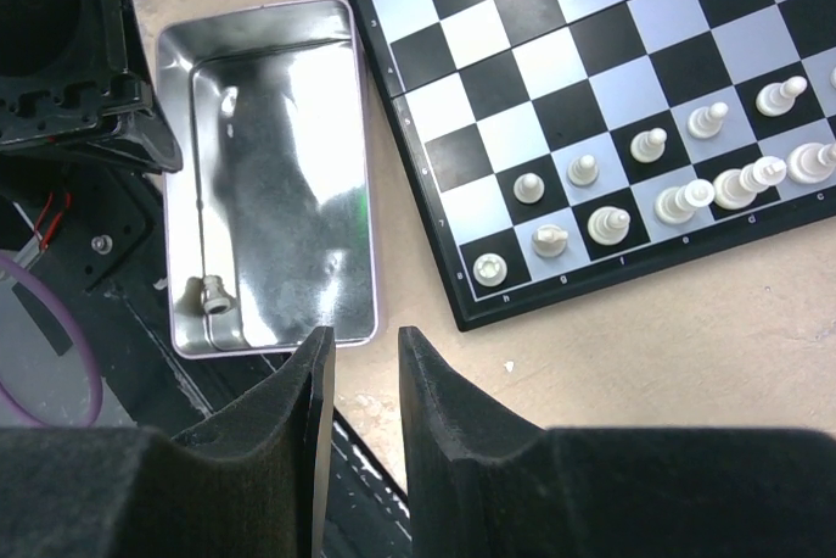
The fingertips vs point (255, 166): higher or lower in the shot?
Lower.
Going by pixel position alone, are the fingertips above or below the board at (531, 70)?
Below.
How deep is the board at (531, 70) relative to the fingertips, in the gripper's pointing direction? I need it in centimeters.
Approx. 19.2 cm.
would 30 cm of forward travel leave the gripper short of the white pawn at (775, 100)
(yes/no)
No.
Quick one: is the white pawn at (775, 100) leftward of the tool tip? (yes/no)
No.
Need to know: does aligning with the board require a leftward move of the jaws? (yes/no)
No.
